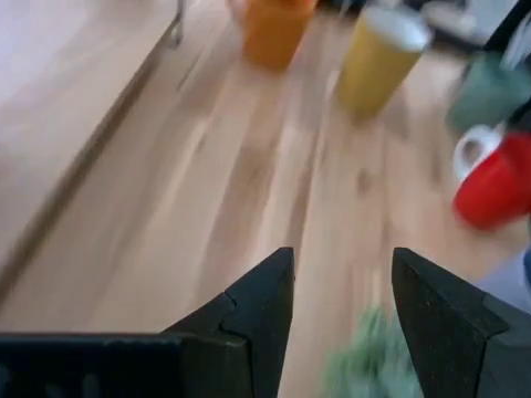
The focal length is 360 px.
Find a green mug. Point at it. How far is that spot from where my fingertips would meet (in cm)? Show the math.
Where the fingertips would meet: pixel (348, 265), depth: about 11.0 cm
Green mug: pixel (496, 90), depth: about 48.4 cm
Ahead = object depth - fingertip depth = 48.4 - 11.0 = 37.4 cm
Right of the fingertips: about 23.6 cm
Down from the fingertips: about -17.2 cm
Straight-line distance = sqrt(ahead^2 + right^2 + down^2) = sqrt(37.4^2 + 23.6^2 + (-17.2)^2) = 47.5 cm
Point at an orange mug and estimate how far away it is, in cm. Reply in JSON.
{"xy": [272, 20], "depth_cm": 43.1}
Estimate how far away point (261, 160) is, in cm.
40.7
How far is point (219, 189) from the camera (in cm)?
36.7
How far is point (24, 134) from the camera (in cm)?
28.3
